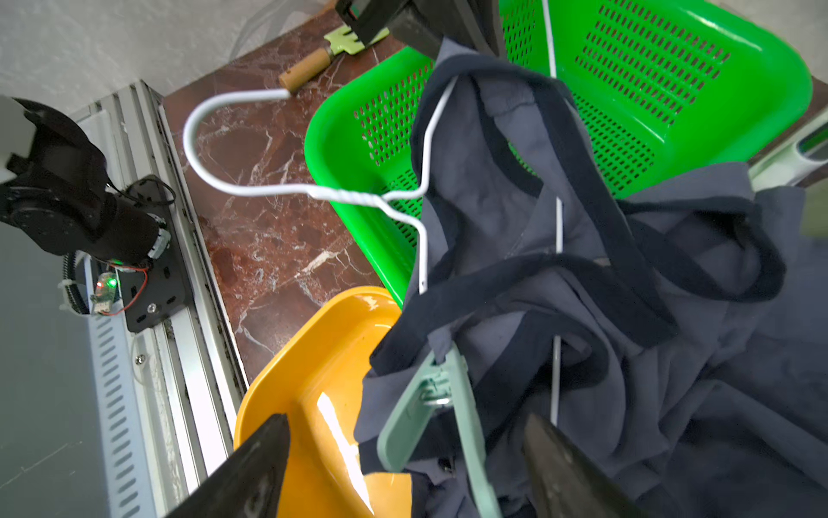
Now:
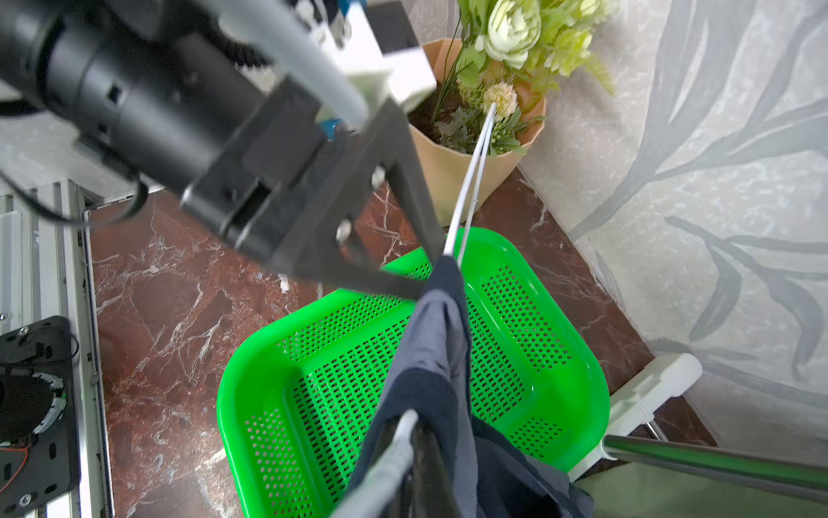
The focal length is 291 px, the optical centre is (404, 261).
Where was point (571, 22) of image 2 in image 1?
out of view
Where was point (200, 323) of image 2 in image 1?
[275, 161]
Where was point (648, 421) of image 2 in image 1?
out of view
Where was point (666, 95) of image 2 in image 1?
out of view
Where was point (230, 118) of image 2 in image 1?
moved
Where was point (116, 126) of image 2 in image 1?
moved
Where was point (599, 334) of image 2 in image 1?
hidden
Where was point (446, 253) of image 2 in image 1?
moved
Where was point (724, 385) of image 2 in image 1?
out of view
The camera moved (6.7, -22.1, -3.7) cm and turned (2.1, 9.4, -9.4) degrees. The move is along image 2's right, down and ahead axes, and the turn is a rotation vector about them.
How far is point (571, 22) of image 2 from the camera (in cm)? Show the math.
Same point in image 1: out of view, so can't triangulate
Estimated depth ≈ 27.7 cm
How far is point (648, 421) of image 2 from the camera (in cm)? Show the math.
Same point in image 1: out of view, so can't triangulate
Estimated depth ≈ 37.0 cm
